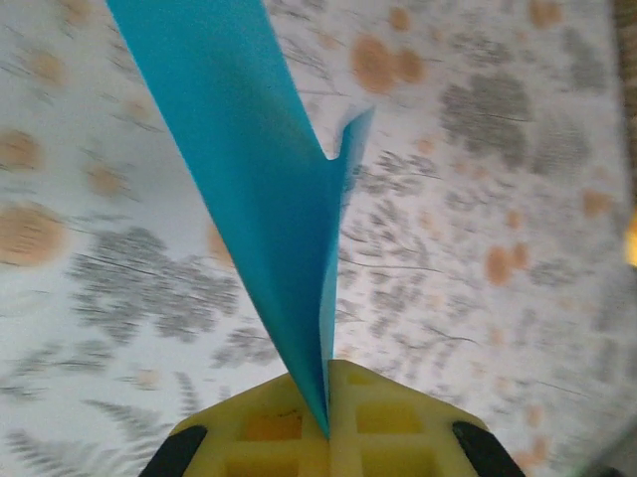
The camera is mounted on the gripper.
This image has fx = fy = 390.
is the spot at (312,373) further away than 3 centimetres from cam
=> yes
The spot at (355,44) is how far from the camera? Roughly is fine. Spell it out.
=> twenty-nine centimetres
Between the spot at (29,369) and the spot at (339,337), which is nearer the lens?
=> the spot at (29,369)
